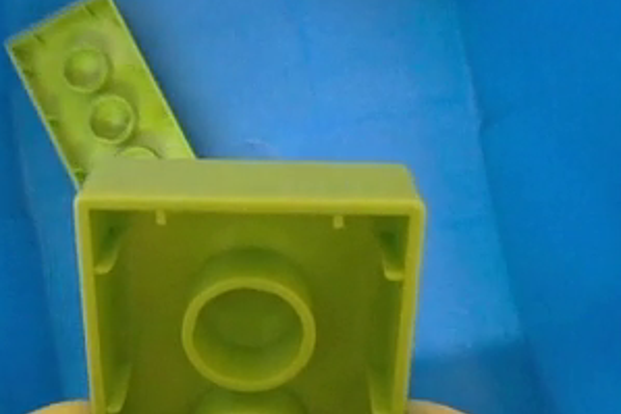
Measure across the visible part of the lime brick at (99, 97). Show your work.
True size ≈ 3.2 cm
Edges: (46, 126), (151, 70)
Size in pixels = √((151 − 46)² + (126 − 70)²) = 119 px
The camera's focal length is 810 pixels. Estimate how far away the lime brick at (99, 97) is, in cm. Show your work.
Distance = focal length × true size / size in pixels = 810 × 3.2 / 119 = 21.8 cm
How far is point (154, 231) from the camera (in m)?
0.08
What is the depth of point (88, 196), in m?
0.08
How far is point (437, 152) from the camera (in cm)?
22.1
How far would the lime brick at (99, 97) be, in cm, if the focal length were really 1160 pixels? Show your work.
Distance = focal length × true size / size in pixels = 1160 × 3.2 / 119 = 31.2 cm
